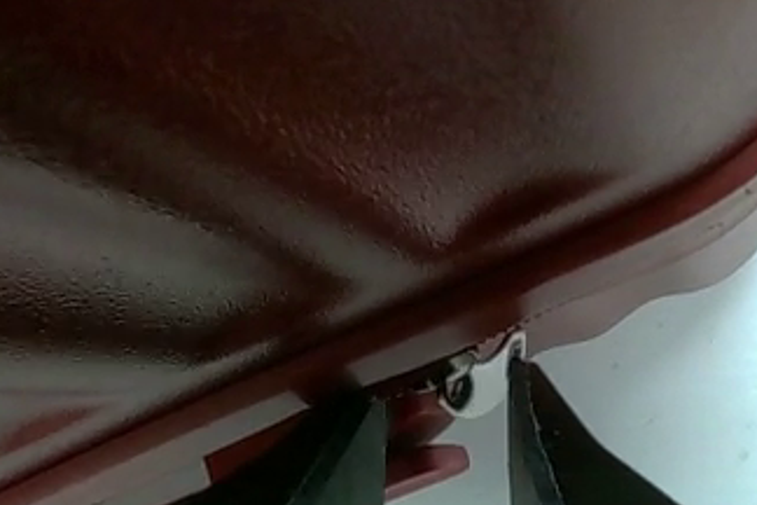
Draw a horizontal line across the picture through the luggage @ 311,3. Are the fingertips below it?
yes
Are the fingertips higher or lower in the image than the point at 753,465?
higher
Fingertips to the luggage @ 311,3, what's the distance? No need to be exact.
4 inches
